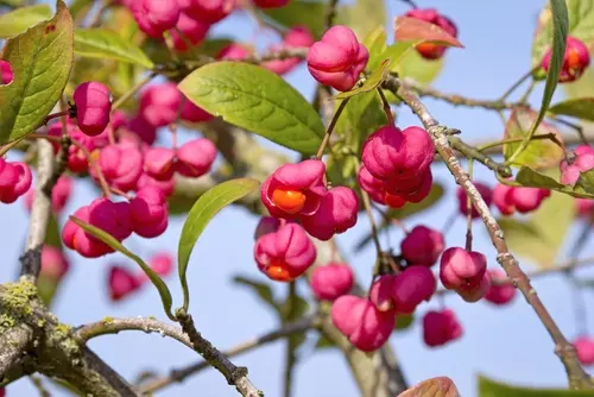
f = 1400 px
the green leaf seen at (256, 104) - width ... 0.015 m
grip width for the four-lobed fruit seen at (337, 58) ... 0.013 m
